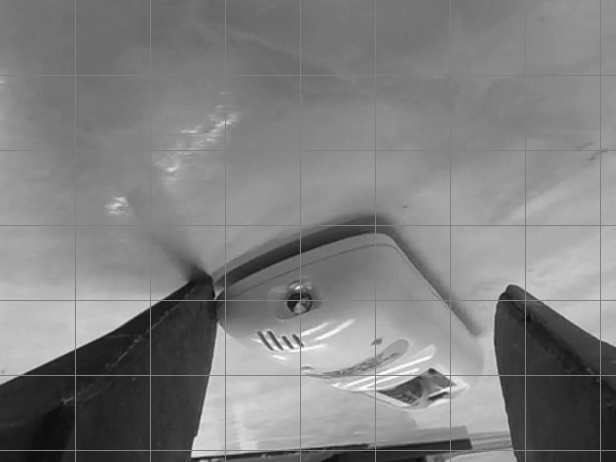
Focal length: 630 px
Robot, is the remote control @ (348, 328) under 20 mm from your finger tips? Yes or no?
Yes.
